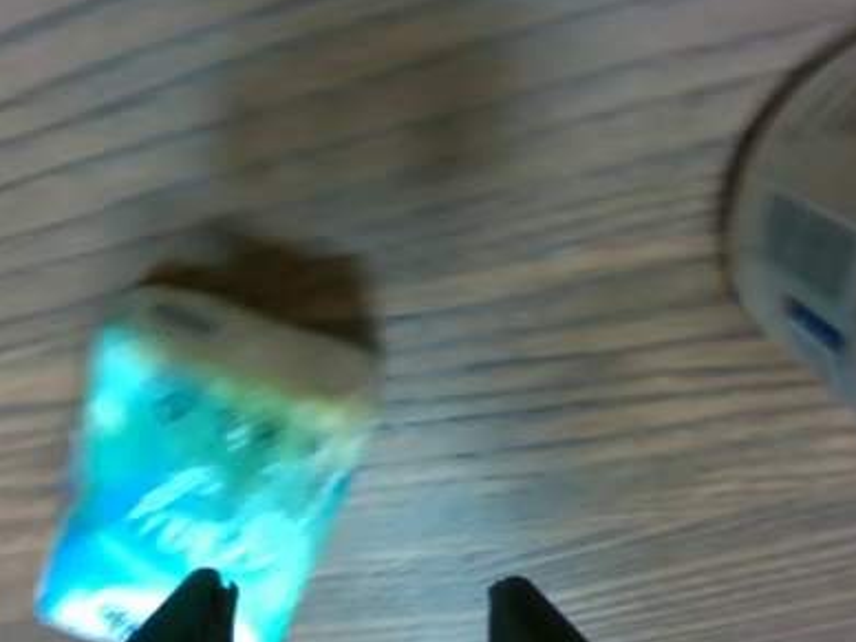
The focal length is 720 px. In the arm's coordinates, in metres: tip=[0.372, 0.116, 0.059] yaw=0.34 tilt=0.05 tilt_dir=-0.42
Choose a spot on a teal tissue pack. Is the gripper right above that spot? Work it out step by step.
Teal tissue pack: pixel (232, 396)
Going straight down, the gripper lands at: (371, 428)
Gap right in the picture ≈ -0.025 m
Gap up in the picture ≈ 0.009 m
Picture right, in the arm's axes = (cos(yaw), sin(yaw)) = (cos(0.34), sin(0.34)) = (0.943, 0.333)
Picture up, in the arm's axes = (-sin(yaw), cos(yaw)) = (-0.333, 0.943)
Move = gap right · picture right + gap up · picture up = -0.025 · (0.943, 0.333) + 0.009 · (-0.333, 0.943) = (-0.027, 0.000) m
New position = tip + move = (0.372, 0.116) + (-0.027, 0.000) = (0.345, 0.116) m
Distance to move = √((-0.027)² + 0.000²) = 0.027 m
Lined up (within 0.02 m)? 0.027 ≥ 0.02, so no
